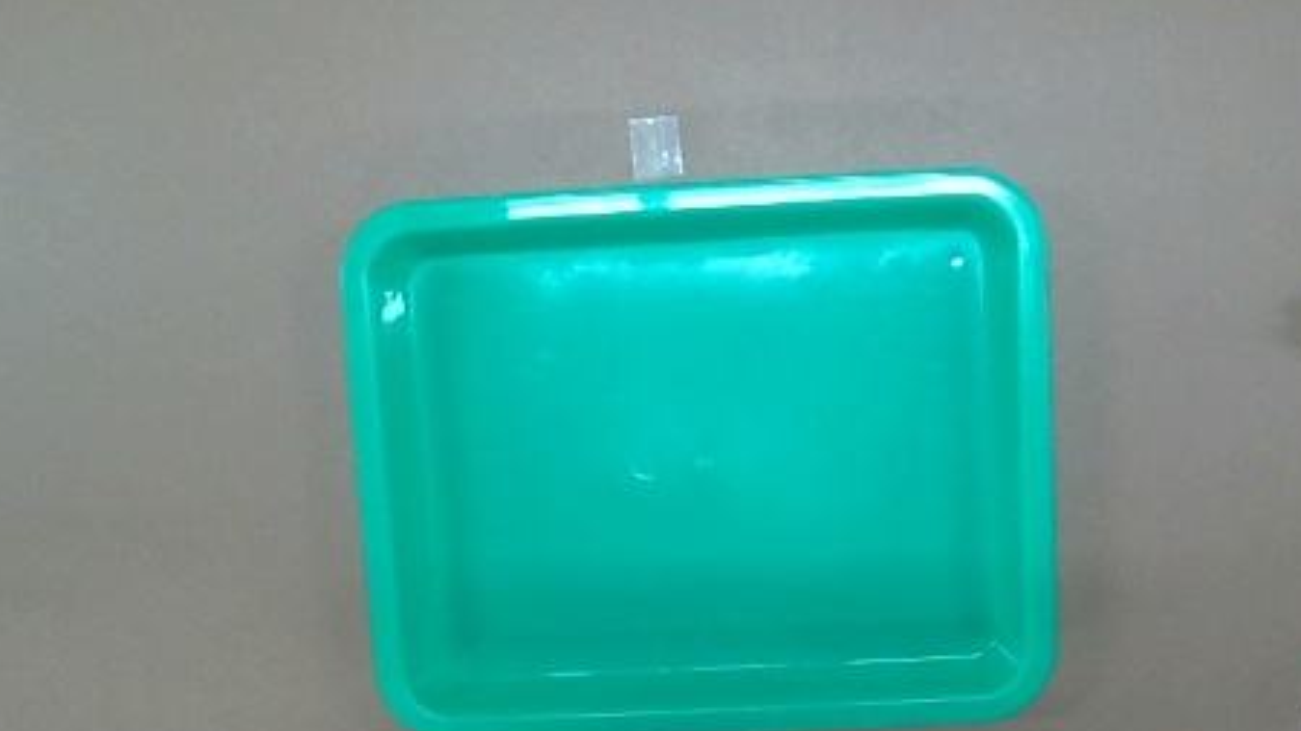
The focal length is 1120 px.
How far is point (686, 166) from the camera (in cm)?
54.5
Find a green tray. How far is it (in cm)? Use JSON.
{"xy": [703, 472], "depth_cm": 56.3}
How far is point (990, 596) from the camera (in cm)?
56.4
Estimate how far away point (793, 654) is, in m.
0.574
